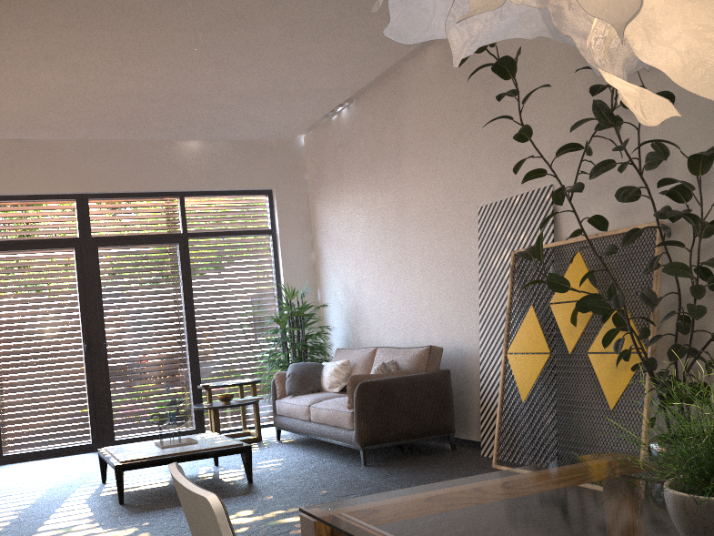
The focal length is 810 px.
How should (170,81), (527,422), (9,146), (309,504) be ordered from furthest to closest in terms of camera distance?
(9,146), (170,81), (527,422), (309,504)

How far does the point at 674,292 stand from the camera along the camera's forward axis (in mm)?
4401

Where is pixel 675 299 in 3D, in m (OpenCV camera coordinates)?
(1.89, 0.19, 4.86)

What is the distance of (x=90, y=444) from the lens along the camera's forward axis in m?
8.83

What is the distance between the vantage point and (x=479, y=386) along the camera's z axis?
22.4ft

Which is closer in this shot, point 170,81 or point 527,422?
point 527,422

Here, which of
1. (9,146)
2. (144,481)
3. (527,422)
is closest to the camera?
(527,422)

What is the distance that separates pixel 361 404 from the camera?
6.49 m

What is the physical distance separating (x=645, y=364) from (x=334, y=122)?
5.64 metres

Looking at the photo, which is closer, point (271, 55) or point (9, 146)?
point (271, 55)

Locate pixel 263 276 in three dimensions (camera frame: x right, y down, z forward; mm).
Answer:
(-1161, 103, 9948)

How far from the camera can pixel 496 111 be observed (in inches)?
253

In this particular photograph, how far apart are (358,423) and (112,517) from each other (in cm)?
208

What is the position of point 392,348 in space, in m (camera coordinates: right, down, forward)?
(0.33, 0.76, 7.52)

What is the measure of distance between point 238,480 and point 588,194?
3420 mm

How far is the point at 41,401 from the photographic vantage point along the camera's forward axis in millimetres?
8735

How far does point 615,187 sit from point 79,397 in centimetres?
632

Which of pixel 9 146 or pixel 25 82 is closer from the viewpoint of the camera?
pixel 25 82

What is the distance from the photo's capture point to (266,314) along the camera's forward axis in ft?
32.5

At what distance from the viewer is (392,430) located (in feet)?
21.5

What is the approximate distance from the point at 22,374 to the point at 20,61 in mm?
3834

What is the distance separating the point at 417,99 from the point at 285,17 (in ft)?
6.33

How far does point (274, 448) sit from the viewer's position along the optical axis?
311 inches
